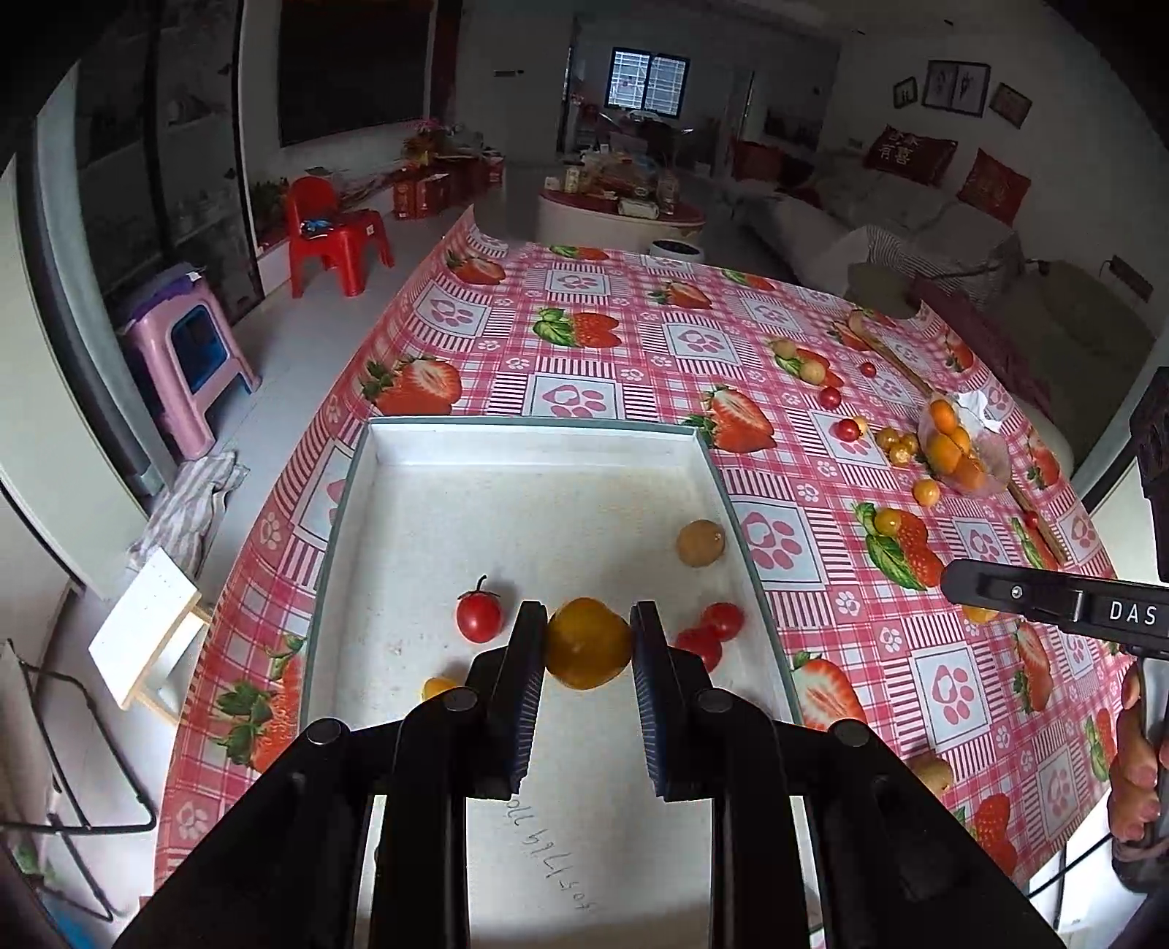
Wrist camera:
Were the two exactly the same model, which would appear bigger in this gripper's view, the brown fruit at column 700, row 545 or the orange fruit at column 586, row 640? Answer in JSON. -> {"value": "the orange fruit"}
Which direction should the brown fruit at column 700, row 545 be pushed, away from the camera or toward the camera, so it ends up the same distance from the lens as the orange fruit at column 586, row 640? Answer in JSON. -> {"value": "toward the camera"}
